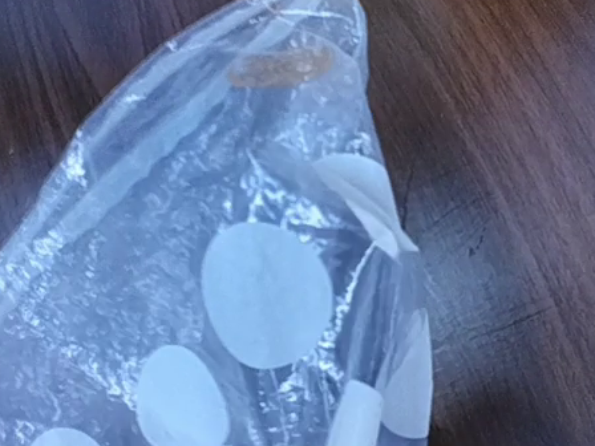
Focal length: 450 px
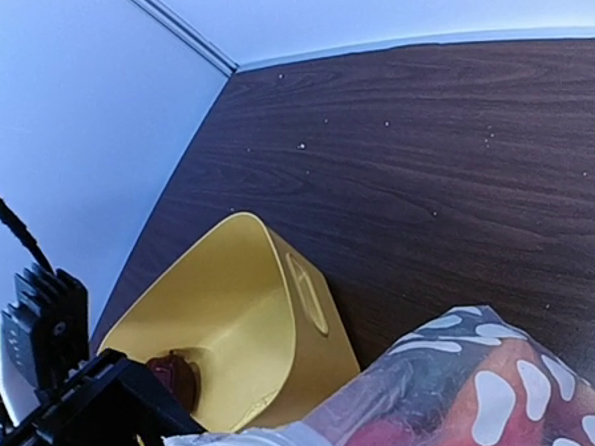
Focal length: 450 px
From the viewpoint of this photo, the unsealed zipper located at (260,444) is 0.09 metres away.
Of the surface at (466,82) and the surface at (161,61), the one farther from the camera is the surface at (161,61).
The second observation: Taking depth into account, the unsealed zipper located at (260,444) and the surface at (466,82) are 0.48 metres apart.
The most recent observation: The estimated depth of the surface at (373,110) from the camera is 0.56 metres.
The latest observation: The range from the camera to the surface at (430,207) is 0.43 metres.
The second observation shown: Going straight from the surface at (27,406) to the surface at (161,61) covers 0.85 metres.
